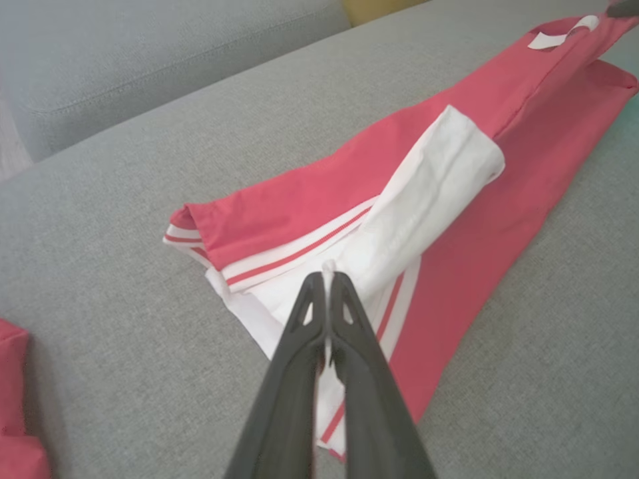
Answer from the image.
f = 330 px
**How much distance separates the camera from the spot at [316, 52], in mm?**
385 mm

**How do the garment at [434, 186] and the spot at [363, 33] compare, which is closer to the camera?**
the garment at [434, 186]

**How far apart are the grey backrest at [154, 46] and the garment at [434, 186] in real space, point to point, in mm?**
501 mm

